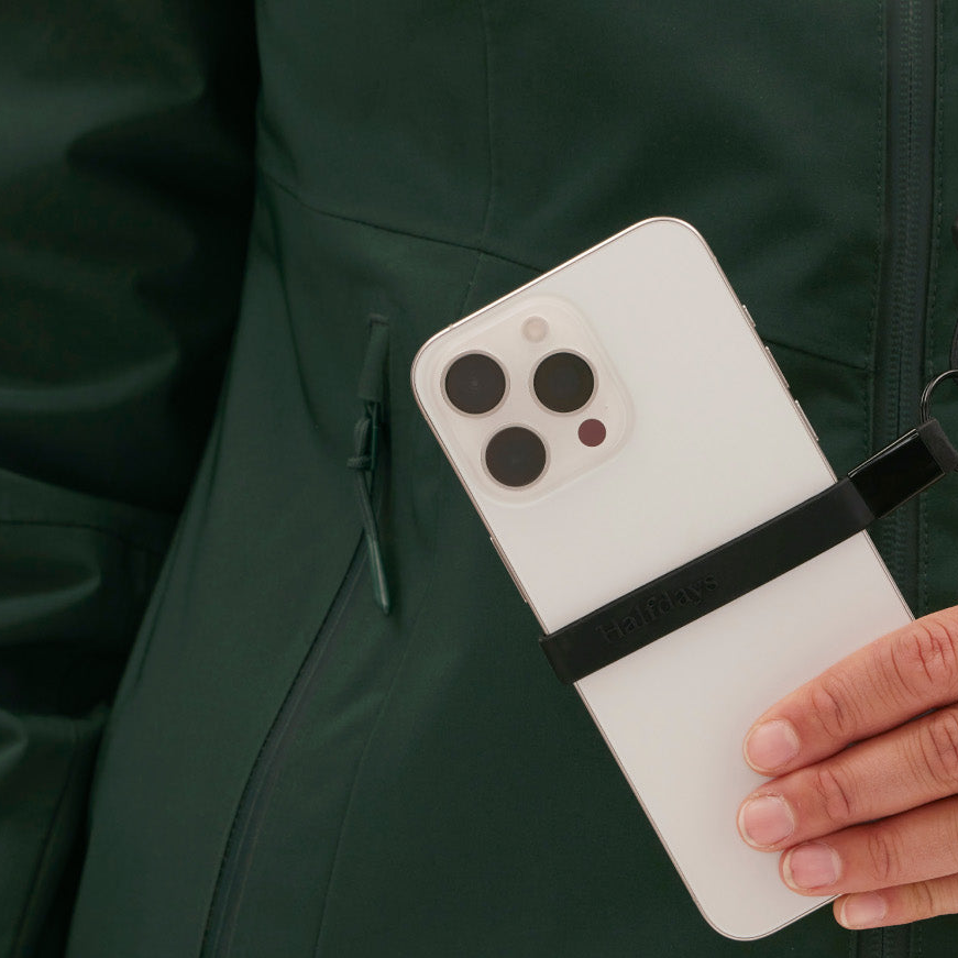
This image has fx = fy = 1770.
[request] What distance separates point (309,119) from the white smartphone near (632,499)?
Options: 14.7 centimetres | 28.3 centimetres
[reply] 14.7 centimetres
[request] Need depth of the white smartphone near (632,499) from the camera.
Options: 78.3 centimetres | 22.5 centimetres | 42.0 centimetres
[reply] 42.0 centimetres
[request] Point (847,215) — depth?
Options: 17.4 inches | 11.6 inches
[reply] 17.4 inches
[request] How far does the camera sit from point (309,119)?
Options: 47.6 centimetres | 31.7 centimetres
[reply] 47.6 centimetres
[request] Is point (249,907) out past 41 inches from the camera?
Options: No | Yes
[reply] No
